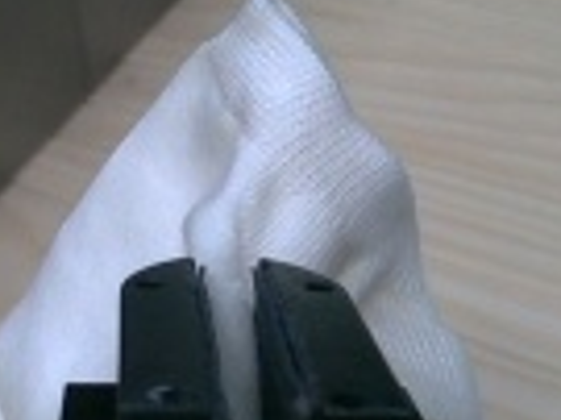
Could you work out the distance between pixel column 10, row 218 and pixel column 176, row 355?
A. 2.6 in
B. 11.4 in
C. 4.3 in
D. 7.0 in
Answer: D. 7.0 in
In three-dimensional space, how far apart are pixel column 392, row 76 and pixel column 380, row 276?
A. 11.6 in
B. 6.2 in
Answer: B. 6.2 in
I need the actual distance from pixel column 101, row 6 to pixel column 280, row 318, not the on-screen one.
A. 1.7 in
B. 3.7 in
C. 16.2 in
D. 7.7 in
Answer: D. 7.7 in
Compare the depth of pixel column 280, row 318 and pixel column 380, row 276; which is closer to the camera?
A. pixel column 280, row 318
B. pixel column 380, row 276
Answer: A. pixel column 280, row 318
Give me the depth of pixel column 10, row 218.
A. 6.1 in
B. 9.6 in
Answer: B. 9.6 in
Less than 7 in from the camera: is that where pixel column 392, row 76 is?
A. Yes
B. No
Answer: B. No
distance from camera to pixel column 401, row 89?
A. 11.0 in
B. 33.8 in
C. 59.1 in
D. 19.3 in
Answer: A. 11.0 in
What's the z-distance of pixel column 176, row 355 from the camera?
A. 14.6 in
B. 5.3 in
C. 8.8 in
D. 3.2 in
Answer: D. 3.2 in
